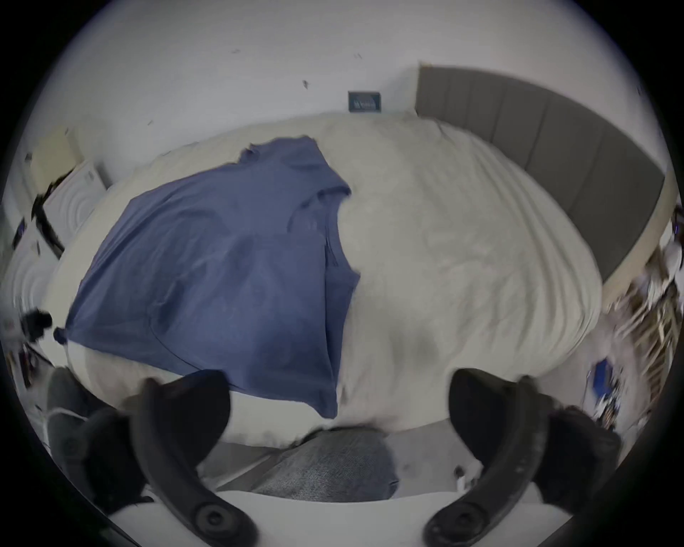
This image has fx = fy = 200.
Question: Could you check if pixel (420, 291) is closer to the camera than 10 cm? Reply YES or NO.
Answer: NO

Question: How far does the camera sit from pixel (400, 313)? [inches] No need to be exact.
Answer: Somewhere near 8 in.

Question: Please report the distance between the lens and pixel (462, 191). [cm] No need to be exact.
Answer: Around 31 cm.

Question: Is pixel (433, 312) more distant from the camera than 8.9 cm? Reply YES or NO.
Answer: YES

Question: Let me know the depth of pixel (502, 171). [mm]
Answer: 347 mm, roughly.

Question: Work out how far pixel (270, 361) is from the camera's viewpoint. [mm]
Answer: Maybe 174 mm.

